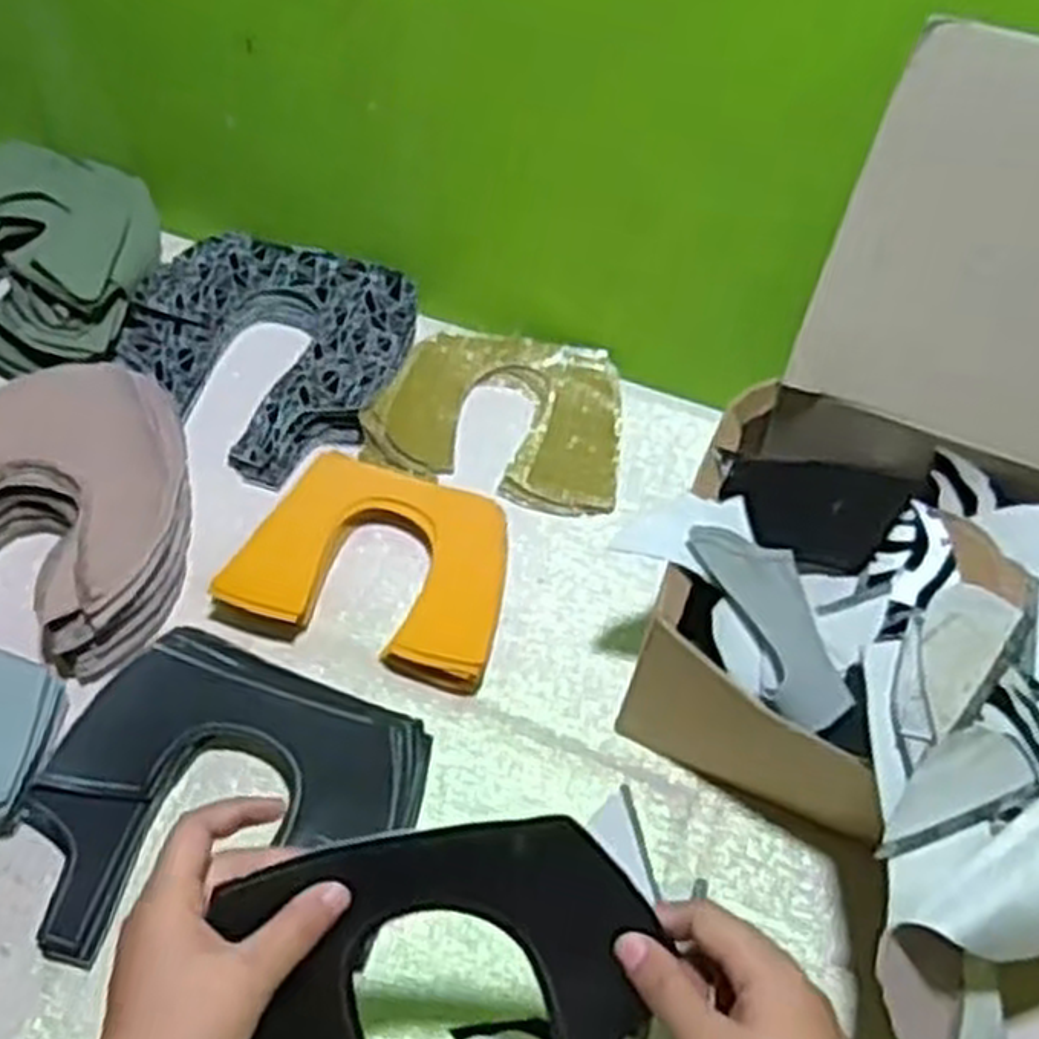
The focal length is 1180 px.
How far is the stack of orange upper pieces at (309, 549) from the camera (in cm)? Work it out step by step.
Edges: (218, 571), (490, 659)
Real span: about 17.0 cm
Span in the image = sqrt((490 - 218)^2 + (659 - 571)^2) = 286 px
Distance from the camera = focal length * real span / span in the image = 1180 * 17.0 / 286 = 70.1 cm
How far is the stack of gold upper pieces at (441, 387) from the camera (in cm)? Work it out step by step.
Edges: (362, 413), (620, 454)
Real span: about 17.2 cm
Span in the image = sqrt((620 - 362)^2 + (454 - 413)^2) = 261 px
Distance from the camera = focal length * real span / span in the image = 1180 * 17.2 / 261 = 77.8 cm
